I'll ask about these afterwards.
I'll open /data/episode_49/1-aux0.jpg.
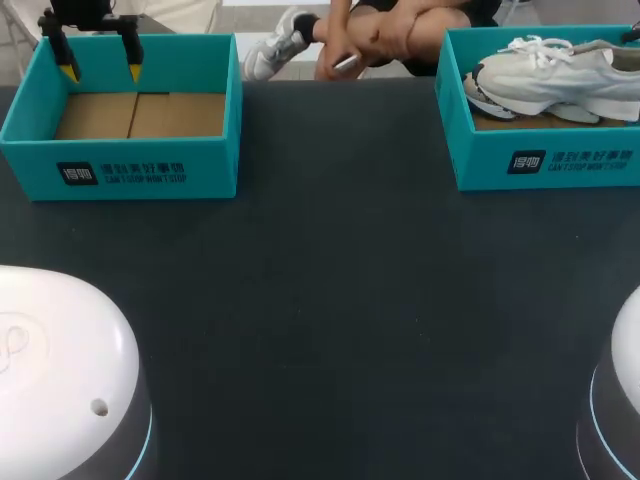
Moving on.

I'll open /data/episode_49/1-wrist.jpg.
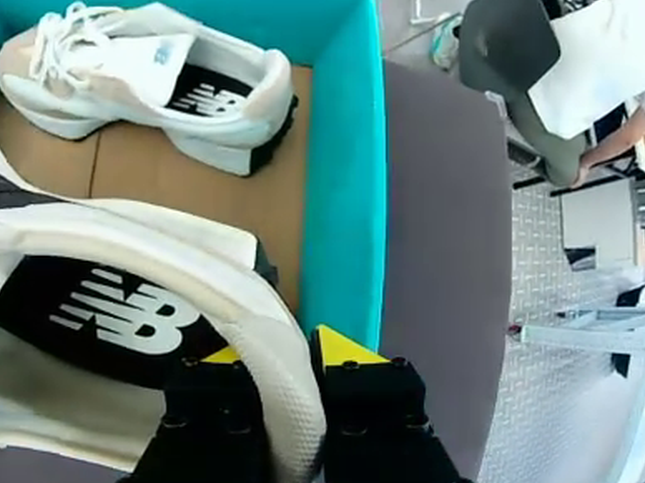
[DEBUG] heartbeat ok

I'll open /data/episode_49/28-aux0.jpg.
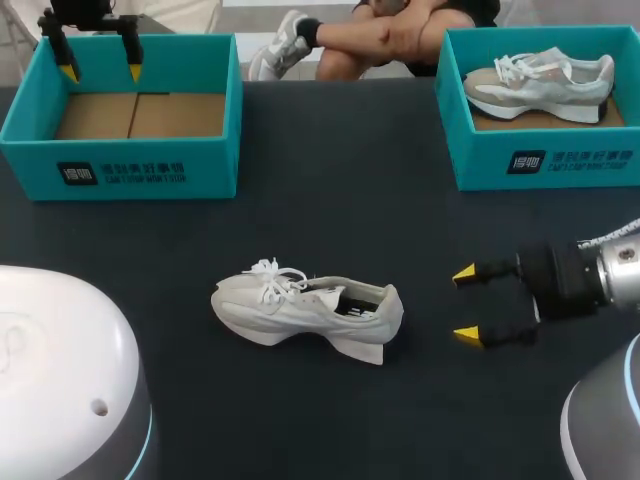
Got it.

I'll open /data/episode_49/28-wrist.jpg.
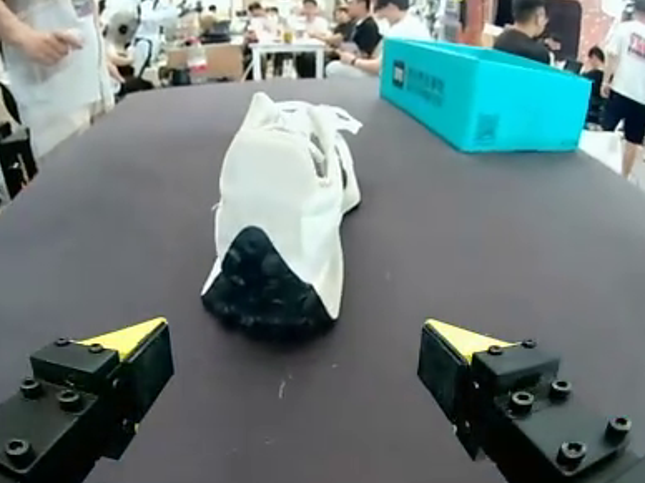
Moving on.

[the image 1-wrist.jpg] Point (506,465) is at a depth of 153.7 cm.
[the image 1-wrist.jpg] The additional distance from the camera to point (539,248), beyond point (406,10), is 23.3 cm.
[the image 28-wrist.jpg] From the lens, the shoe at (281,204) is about 17.1 cm away.
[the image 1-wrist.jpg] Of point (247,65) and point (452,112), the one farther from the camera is point (452,112).
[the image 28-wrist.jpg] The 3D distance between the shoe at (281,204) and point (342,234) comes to 14.2 cm.
